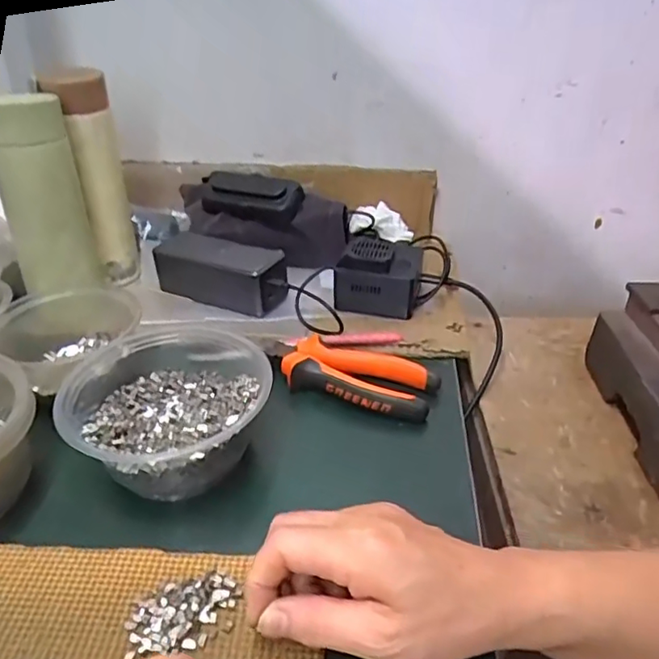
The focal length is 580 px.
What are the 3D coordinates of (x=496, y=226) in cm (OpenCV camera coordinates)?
(19.3, -11.9, 66.8)

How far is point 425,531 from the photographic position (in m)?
0.284

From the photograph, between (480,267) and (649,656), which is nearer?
(649,656)

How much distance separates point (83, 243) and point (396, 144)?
1.160ft

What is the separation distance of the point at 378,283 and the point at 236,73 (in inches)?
14.69

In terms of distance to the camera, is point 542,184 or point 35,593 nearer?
point 35,593

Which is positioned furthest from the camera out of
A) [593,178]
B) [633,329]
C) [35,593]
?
[593,178]

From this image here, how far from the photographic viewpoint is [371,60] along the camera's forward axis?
1.803 feet

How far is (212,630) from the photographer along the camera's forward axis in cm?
29.4

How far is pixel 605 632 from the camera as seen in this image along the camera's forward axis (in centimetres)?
27.0

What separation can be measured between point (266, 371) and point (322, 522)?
0.132 metres

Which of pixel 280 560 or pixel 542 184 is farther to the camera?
pixel 542 184

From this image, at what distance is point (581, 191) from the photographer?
0.617 m

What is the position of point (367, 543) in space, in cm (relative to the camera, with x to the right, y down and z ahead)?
(1.8, 9.8, 26.6)

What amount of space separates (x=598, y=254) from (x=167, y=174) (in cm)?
52.1

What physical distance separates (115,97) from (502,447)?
715mm

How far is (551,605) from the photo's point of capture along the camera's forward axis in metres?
0.264

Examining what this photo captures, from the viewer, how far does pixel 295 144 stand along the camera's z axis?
0.780 m

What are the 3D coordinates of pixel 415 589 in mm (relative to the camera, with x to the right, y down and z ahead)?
(38, 115, 255)

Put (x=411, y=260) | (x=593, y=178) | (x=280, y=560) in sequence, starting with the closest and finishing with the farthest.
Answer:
(x=280, y=560)
(x=411, y=260)
(x=593, y=178)

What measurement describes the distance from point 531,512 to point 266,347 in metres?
0.239

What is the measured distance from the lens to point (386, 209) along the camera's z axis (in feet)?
2.096

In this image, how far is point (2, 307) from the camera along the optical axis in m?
0.475
